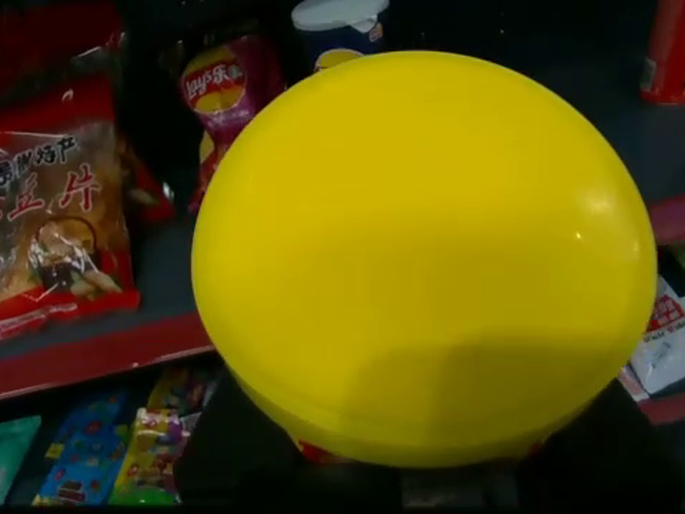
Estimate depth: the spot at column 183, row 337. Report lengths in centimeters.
44.1
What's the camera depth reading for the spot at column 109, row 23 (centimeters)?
55.2
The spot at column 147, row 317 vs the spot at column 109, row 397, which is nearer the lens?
spot at column 147, row 317
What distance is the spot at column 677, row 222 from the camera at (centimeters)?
39.6
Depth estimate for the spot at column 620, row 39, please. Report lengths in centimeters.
59.5
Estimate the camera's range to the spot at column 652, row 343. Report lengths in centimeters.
69.8
